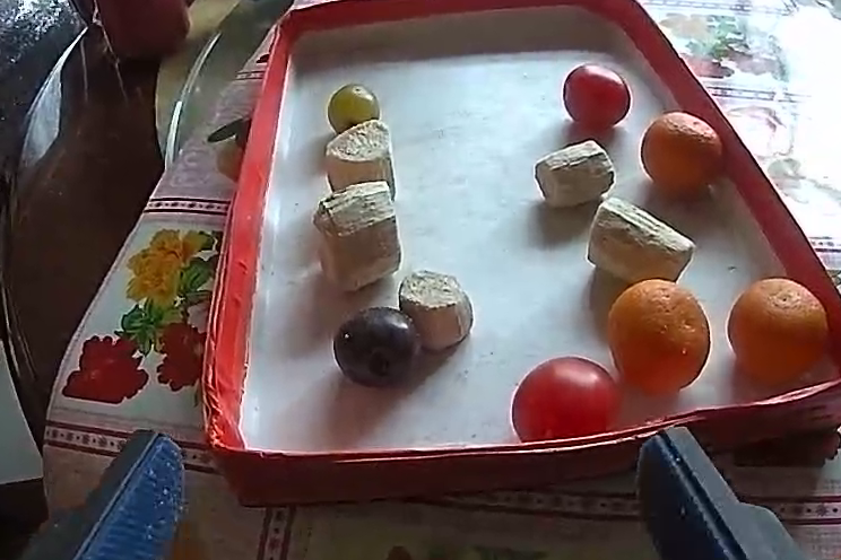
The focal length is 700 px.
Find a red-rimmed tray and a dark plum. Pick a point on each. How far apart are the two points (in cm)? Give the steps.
Red-rimmed tray: pixel (235, 302), depth ≈ 23.7 cm
Dark plum: pixel (376, 347), depth ≈ 21.8 cm
Offset across the image ≈ 5.2 cm
Depth offset = 23.7 - 21.8 = 1.9 cm
Distance = sqrt(offset across the image^2 + depth offset^2) = sqrt(5.2^2 + 1.9^2) = 5.5 cm
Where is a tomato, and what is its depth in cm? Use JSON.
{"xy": [565, 400], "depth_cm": 19.0}
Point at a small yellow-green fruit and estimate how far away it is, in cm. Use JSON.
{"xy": [354, 101], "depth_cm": 32.9}
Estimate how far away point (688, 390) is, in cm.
21.6
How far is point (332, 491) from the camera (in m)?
0.192
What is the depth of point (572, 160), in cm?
27.7
